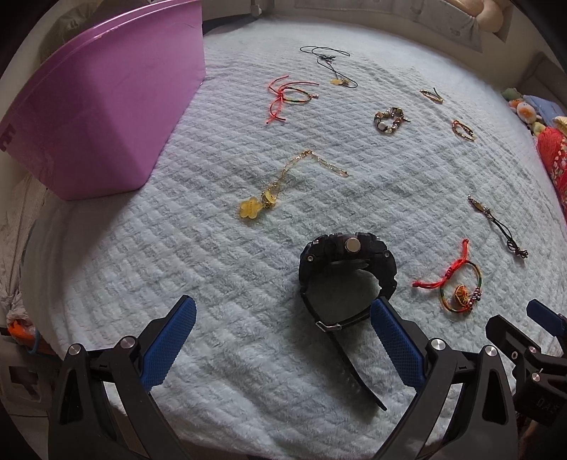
To grasp the yellow flower, what opening width is needed (cm)? Digits only.
2.0
How far away does the black watch sit from the point where this was shot (cm)? Digits only.
13.1
Which of these is closer to the viewer: the pale quilted bed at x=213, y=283 or the yellow flower?
pale quilted bed
Say how far the pale quilted bed is from the yellow flower at x=253, y=207. Report lengths in cm. Digits only.
7.1
